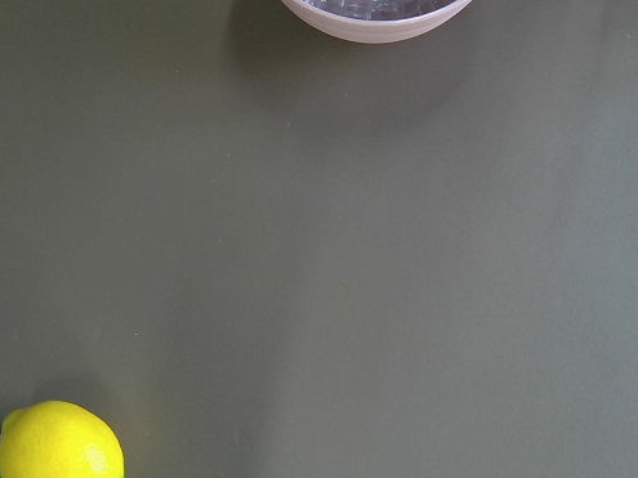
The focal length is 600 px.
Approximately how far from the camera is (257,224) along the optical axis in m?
0.47

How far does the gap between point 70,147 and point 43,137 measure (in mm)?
24

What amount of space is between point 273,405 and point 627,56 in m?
0.39

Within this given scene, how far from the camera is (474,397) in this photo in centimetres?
44.3

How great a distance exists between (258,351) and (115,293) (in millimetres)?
119

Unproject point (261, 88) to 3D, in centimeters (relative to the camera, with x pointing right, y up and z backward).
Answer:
(-4.7, 12.2, -48.0)

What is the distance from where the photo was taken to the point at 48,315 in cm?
46.1

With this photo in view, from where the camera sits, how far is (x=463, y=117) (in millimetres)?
472

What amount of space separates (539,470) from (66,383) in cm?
35.6

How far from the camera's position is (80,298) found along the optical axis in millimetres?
462

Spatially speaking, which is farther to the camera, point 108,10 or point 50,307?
point 108,10

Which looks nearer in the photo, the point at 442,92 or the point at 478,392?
the point at 478,392

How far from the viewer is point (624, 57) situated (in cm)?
47.5

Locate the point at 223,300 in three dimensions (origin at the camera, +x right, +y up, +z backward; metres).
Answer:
(-0.073, -0.047, -0.458)

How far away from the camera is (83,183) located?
473mm

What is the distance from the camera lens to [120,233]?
46.7cm

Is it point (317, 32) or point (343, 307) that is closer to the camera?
point (343, 307)

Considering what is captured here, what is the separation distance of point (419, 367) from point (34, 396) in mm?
289

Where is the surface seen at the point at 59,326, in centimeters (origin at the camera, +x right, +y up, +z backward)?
(-19.7, -6.7, -45.9)

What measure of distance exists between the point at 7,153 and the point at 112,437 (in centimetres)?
23.8

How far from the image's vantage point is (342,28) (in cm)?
40.3
